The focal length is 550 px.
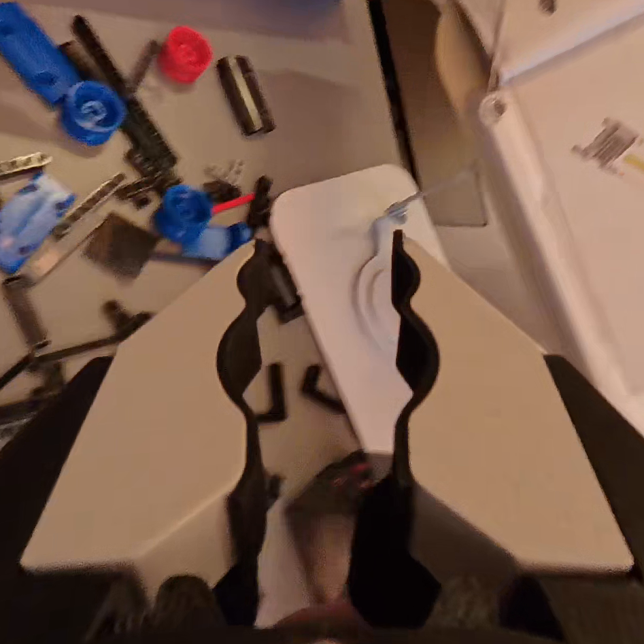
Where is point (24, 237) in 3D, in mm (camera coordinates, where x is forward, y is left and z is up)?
(289, 156, 46)

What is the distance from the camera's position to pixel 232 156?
1.263 feet

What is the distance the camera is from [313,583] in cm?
35.3

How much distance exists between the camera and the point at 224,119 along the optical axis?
1.266ft

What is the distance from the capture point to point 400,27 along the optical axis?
1.730 feet

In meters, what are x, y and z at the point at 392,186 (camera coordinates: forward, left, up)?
(0.473, -0.063, 0.122)

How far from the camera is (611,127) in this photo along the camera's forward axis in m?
0.274

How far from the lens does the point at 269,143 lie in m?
0.406

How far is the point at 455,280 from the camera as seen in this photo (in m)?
0.112

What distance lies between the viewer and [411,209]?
48.1 cm

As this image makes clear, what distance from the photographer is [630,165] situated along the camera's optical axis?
10.92 inches
